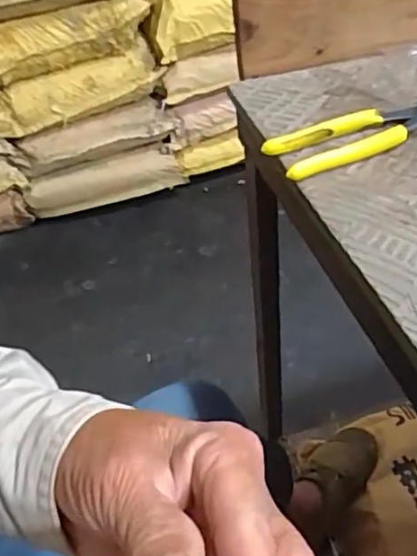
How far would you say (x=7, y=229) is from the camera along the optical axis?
1.56 meters

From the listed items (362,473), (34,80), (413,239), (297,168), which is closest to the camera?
(413,239)

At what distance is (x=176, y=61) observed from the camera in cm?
146.0

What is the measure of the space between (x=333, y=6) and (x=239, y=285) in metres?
0.95

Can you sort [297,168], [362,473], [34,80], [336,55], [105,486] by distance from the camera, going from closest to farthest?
1. [105,486]
2. [297,168]
3. [336,55]
4. [362,473]
5. [34,80]

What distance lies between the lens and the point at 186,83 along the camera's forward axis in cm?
150.0

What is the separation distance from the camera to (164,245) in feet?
4.97

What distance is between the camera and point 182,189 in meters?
1.65

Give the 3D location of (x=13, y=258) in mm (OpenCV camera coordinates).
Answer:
(-480, -49, 1510)

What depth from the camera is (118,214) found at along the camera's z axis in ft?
5.18

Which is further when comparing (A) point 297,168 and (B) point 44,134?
(B) point 44,134

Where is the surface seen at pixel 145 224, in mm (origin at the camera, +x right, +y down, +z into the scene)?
(-161, -140, 1552)

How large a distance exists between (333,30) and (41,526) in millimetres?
489

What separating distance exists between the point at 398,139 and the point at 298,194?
0.10m

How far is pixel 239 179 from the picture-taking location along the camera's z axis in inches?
66.34

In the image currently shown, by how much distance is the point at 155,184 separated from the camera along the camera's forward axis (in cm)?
161.4

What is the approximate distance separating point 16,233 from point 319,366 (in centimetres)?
84.5

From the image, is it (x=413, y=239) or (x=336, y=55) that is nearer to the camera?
(x=413, y=239)

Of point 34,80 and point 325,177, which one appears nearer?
point 325,177

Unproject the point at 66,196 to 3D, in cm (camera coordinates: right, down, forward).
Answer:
(-36.2, -21.1, 155.7)

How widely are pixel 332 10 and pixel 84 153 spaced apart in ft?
3.56

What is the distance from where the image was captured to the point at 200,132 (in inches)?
62.55

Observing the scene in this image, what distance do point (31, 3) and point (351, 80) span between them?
1008 mm
